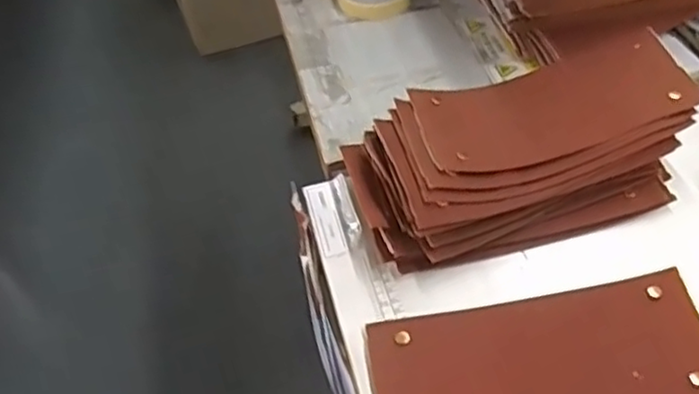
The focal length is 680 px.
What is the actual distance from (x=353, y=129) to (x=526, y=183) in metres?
0.186

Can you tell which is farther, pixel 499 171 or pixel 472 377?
pixel 499 171

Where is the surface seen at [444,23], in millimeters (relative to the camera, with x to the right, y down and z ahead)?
(109, -199, 770)

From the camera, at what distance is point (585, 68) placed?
60.7cm

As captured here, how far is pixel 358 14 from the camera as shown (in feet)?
2.582

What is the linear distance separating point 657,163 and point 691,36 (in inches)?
8.63

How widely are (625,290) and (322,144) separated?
0.303m

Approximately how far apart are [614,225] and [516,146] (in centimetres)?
11.0

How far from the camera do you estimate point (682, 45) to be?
2.257 feet

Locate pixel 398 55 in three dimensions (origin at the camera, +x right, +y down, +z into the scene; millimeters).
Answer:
(54, -155, 737)

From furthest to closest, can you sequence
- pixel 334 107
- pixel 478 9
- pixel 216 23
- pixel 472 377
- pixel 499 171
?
pixel 216 23 > pixel 478 9 > pixel 334 107 > pixel 499 171 > pixel 472 377

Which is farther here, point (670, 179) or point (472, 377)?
point (670, 179)

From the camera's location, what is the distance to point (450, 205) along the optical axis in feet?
1.838

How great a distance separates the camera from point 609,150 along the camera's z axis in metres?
0.563

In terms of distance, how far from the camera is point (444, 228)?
0.557m

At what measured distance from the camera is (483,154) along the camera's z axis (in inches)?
22.20

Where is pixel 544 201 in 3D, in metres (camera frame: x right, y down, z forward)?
(0.166, 0.004, 0.566)

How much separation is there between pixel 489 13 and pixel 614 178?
27.5 centimetres

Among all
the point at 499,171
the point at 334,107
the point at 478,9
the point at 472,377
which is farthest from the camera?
the point at 478,9

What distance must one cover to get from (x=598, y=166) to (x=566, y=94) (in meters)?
0.075

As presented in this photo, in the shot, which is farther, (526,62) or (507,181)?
(526,62)

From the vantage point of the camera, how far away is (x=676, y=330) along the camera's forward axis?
497 mm

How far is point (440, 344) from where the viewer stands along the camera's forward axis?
0.520 metres
